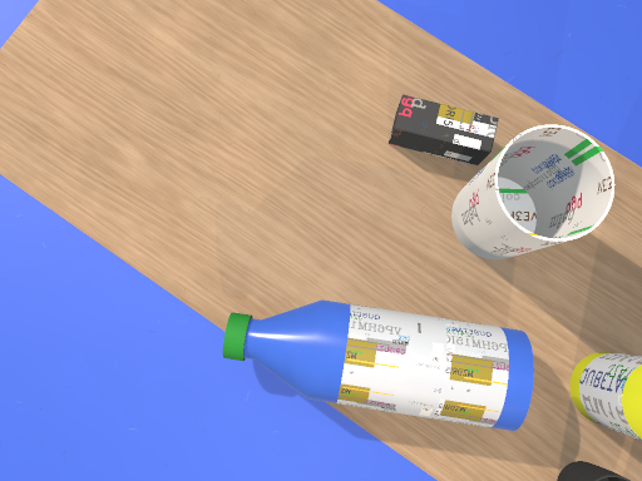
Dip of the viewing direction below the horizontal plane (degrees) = 82
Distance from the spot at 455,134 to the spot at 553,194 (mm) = 76
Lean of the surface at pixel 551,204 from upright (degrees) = 1
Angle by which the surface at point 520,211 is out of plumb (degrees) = 90
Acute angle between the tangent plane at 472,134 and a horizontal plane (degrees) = 0
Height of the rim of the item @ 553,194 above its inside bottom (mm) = 107
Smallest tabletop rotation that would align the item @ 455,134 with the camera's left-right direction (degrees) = 15
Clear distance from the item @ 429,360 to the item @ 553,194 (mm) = 47
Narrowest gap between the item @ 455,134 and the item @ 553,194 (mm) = 8
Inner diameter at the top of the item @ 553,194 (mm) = 61
